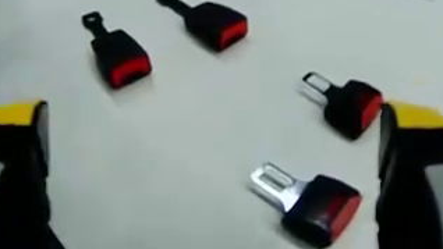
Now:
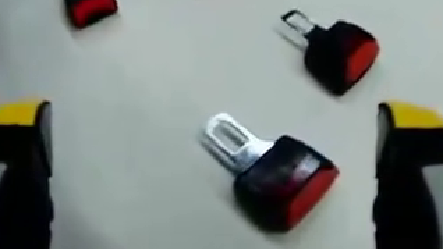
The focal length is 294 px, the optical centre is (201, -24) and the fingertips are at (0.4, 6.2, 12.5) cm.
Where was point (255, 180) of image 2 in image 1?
[300, 212]
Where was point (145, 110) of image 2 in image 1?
[194, 164]
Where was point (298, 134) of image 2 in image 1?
[330, 172]
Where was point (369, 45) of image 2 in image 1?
[377, 98]
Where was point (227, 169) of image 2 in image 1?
[275, 207]
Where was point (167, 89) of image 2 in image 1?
[211, 145]
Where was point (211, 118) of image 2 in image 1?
[255, 168]
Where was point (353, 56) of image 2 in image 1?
[365, 109]
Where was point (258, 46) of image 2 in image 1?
[283, 104]
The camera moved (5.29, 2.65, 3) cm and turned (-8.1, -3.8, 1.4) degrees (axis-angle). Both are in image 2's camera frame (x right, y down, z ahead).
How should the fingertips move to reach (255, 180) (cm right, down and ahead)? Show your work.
Same point in image 1: (300, 212)
Lens distortion: too large to triangulate
Depth by eye ≈ 12.8 cm
Right of the camera ≈ 2.9 cm
Down from the camera ≈ 10.9 cm
Offset = (right, down, depth) - fingertips = (2.9, 10.9, 12.8) - (0.4, 6.2, 12.5) = (2.5, 4.7, 0.3) cm
Between the fingers? no
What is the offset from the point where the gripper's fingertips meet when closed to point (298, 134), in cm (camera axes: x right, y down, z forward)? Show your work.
Same point in image 1: (330, 172)
Lens distortion: too large to triangulate
Depth by eye ≈ 17.2 cm
Right of the camera ≈ 6.7 cm
Down from the camera ≈ 10.8 cm
Offset = (right, down, depth) - fingertips = (6.7, 10.8, 17.2) - (0.4, 6.2, 12.5) = (6.3, 4.6, 4.7) cm
Between the fingers? no
